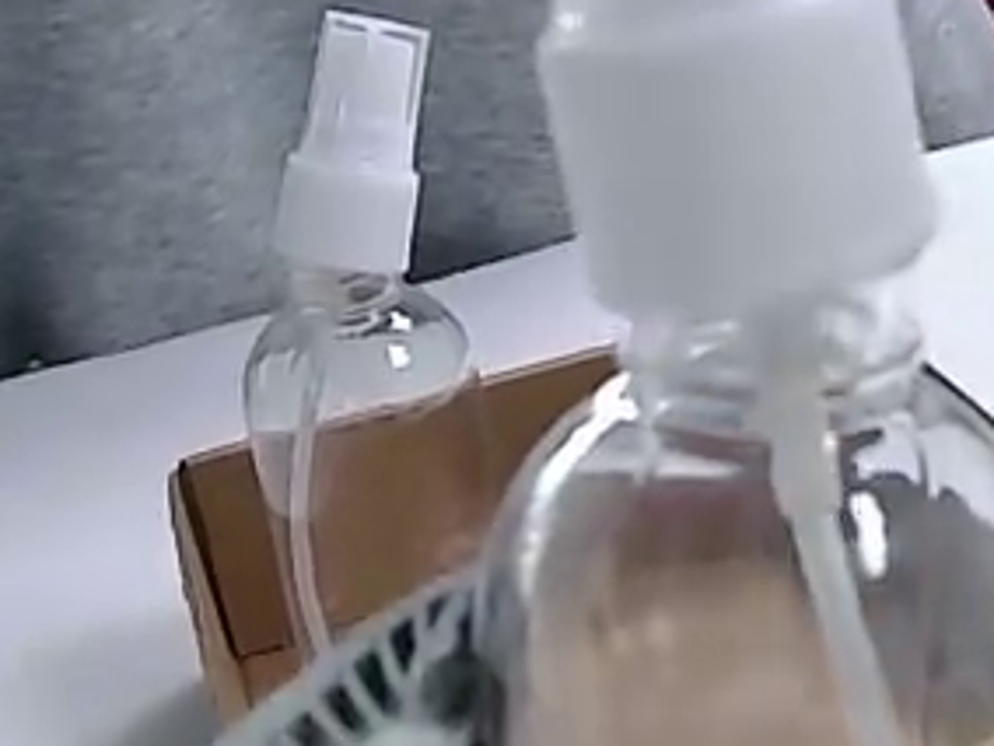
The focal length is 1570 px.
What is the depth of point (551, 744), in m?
0.110
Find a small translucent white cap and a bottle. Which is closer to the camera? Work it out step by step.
Small translucent white cap: at (351, 176), depth: about 27.7 cm
Bottle: at (778, 579), depth: about 10.1 cm
Comparison: 10.1 < 27.7
Closer to the camera: bottle
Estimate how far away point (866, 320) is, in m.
0.098
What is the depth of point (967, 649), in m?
0.106
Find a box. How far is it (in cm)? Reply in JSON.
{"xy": [236, 572], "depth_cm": 34.3}
